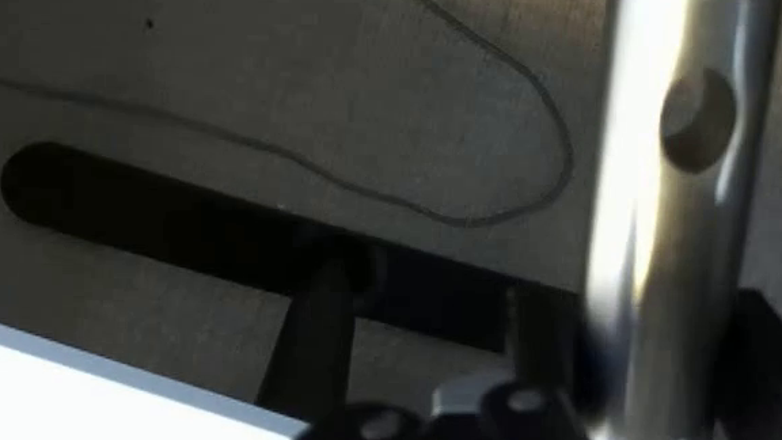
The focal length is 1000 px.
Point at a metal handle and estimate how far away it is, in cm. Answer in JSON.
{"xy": [691, 15], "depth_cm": 13.6}
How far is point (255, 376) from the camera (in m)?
1.026
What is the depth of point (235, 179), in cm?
98.9
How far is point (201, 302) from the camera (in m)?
1.008
